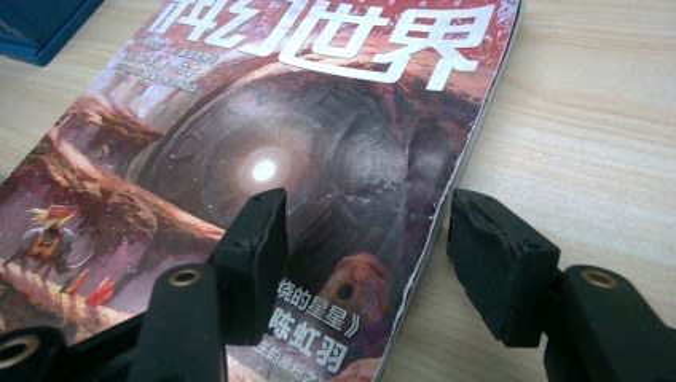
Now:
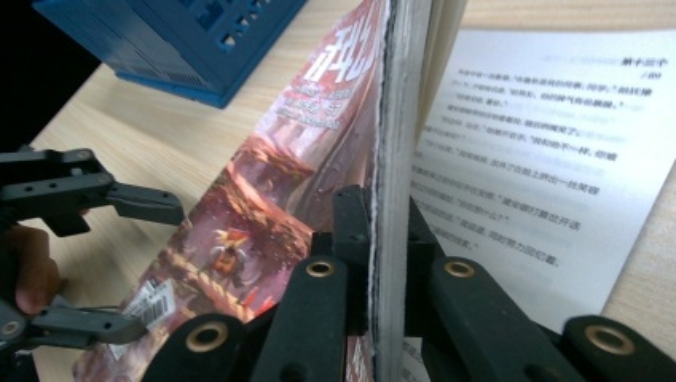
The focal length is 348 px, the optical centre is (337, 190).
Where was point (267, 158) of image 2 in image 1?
[101, 120]
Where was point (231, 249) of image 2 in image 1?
[54, 229]
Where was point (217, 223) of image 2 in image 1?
[33, 201]
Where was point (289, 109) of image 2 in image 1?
[129, 64]
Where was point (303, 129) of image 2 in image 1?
[147, 86]
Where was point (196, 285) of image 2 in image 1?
[3, 280]
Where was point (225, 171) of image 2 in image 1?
[46, 138]
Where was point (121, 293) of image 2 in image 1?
out of view
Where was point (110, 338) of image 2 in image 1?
out of view
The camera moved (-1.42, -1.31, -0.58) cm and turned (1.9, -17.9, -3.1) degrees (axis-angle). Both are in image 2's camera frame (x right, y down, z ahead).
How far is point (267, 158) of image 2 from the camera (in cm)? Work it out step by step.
Match in image 1: (101, 120)
Lens distortion: small
With the camera's turn undone = (101, 120) rotated by (-1.9, 17.9, 3.1) degrees = (239, 133)
Shift in x = 239 - 267 = -28 px
Pixels from centre = 239 - 337 = -98 px
Depth = (focal length * move right - pixels from centre * move ahead) / shift = (348 * (-1.42) - (-98) * (-0.58)) / (-28) = (-494.16 - 56.84) / (-28) = -551 / (-28) = 19.7 cm
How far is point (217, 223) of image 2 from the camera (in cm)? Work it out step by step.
Match in image 1: (33, 201)
Lens distortion: small
With the camera's turn undone = (33, 201) rotated by (-1.9, 17.9, 3.1) degrees = (187, 199)
Shift in x = 187 - 217 = -30 px
Pixels from centre = 187 - 337 = -150 px
Depth = (focal length * move right - pixels from centre * move ahead) / shift = (348 * (-1.42) - (-150) * (-0.58)) / (-30) = (-494.16 - 87) / (-30) = -581.16 / (-30) = 19.4 cm
